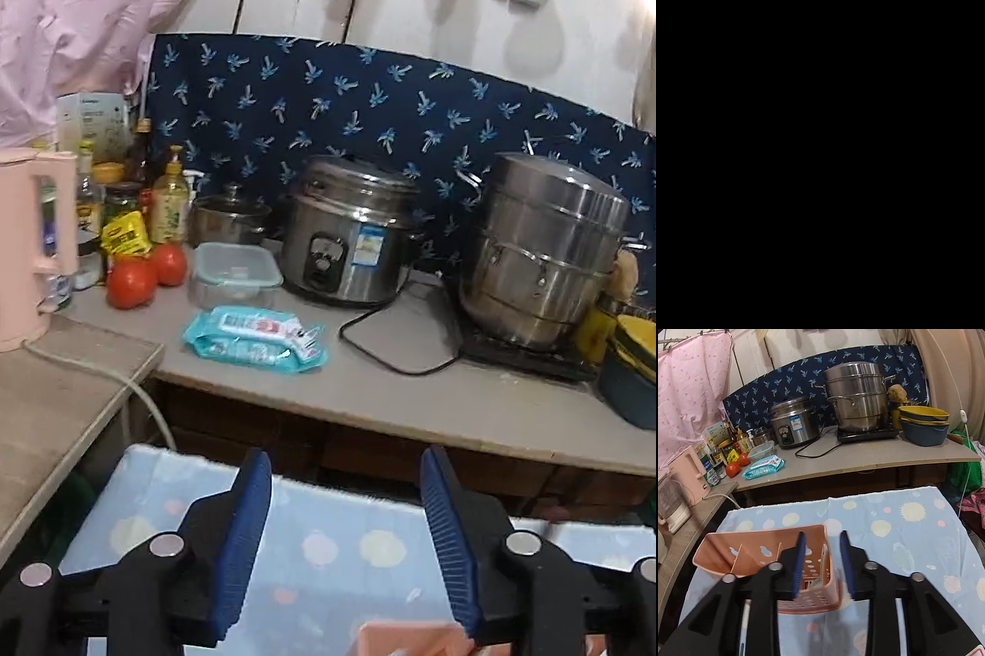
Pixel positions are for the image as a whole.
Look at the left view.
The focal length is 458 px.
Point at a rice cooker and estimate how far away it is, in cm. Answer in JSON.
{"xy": [343, 242], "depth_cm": 79.5}
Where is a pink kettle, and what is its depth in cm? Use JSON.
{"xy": [8, 249], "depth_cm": 43.2}
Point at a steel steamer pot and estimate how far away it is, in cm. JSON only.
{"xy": [544, 249], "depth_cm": 70.3}
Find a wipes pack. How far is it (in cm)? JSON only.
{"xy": [253, 338], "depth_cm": 62.7}
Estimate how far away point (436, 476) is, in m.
0.106
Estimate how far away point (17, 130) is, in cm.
60.1
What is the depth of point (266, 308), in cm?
74.8
